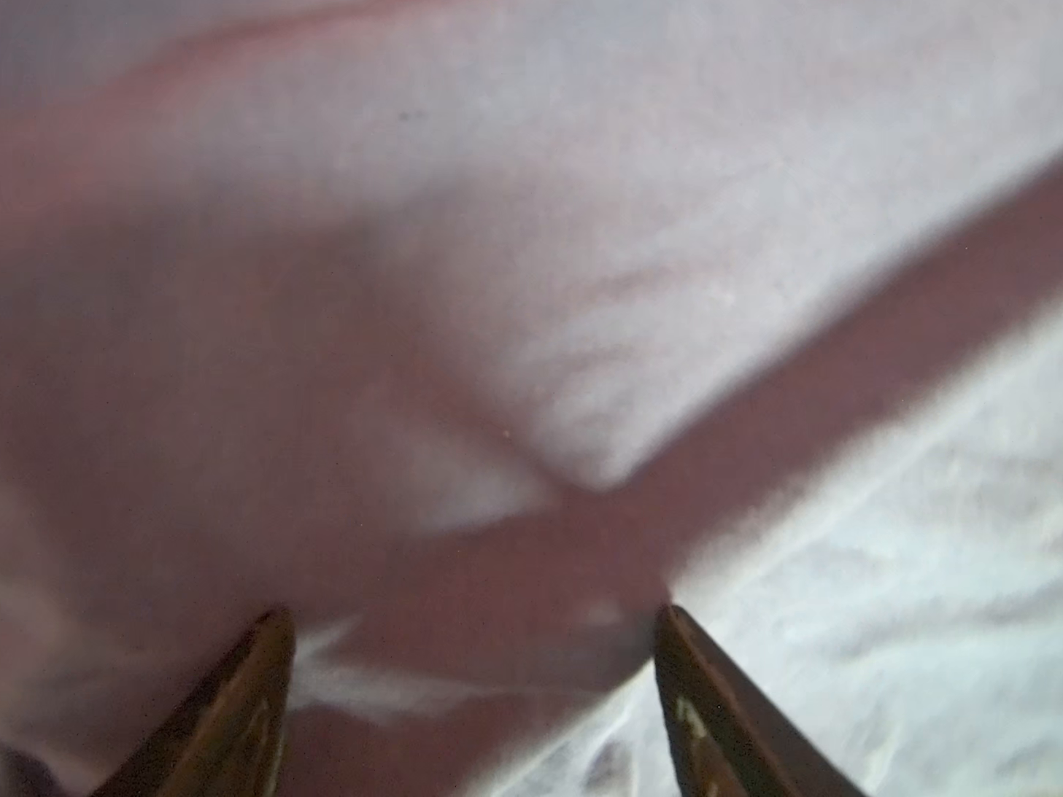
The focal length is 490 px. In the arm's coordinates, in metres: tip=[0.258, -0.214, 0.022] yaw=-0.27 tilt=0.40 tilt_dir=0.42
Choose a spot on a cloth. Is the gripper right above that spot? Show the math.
Cloth: pixel (394, 278)
Spot straight below the gripper: (463, 602)
Offset right in the picture ≈ -0.012 m
Offset up in the picture ≈ 0.063 m
Picture right, in the arm's axes = (cos(yaw), sin(yaw)) = (cos(-0.27), sin(-0.27)) = (0.964, -0.267)
Picture up, in the arm's axes = (-sin(yaw), cos(yaw)) = (0.267, 0.964)
Move = offset right × picture right + offset up × picture up = -0.012 × (0.964, -0.267) + 0.063 × (0.267, 0.964) = (0.005, 0.064) m
Target = tip + move = (0.258, -0.214) + (0.005, 0.064) = (0.263, -0.150) m
Distance to move = √(0.005² + 0.064²) = 0.064 m
Lined up (within 0.02 m)? 0.064 ≥ 0.02, so no
